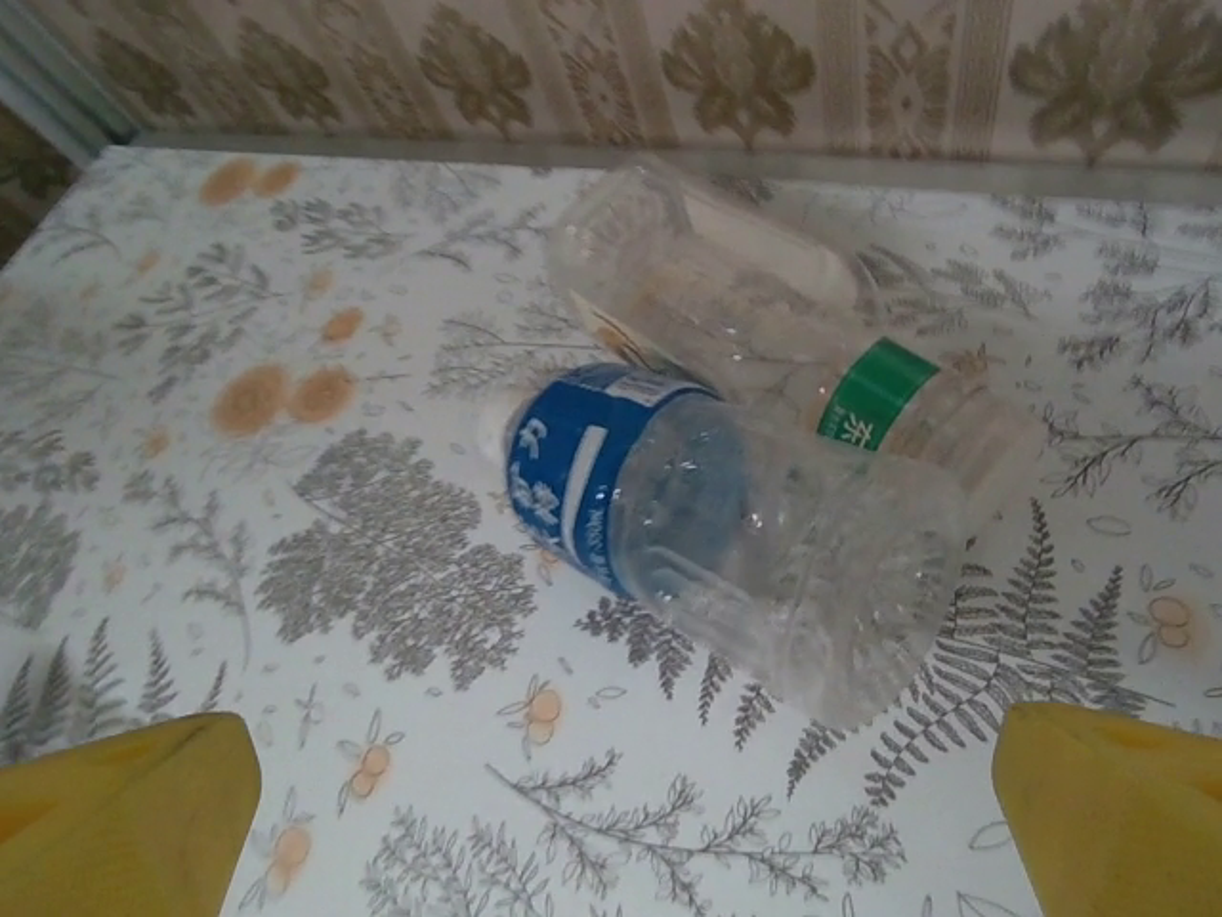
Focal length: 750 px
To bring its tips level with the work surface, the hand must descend 13.4 cm.
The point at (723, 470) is 5.6 cm above the work surface.
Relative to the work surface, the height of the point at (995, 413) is 4.7 cm.
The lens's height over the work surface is 22.8 cm.
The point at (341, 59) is 3.2 cm above the work surface.
